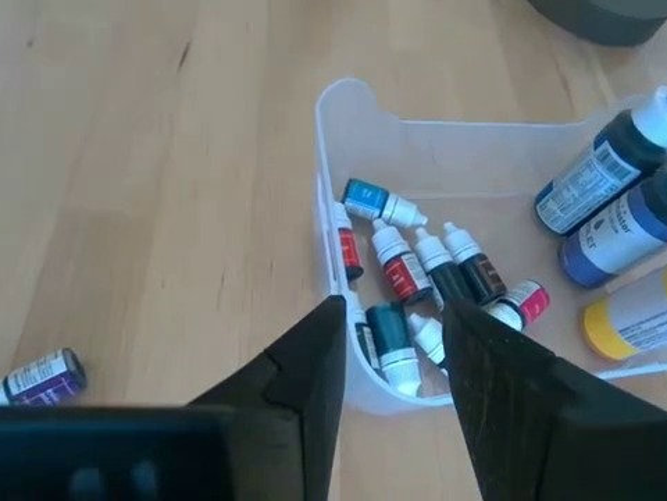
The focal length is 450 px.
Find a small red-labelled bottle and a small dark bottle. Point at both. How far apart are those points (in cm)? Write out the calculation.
Small red-labelled bottle: at (405, 273), depth ~ 22.9 cm
Small dark bottle: at (482, 277), depth ~ 23.5 cm
Difference in the image plane ~ 4.2 cm
Depth difference = 23.5 - 22.9 = 0.6 cm
Straight-line distance = sqrt(difference in the image plane**2 + depth difference**2) = sqrt(4.2**2 + 0.6**2) = 4.2 cm
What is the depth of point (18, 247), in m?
0.213
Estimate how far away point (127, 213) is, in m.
0.233
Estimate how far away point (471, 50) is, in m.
0.358
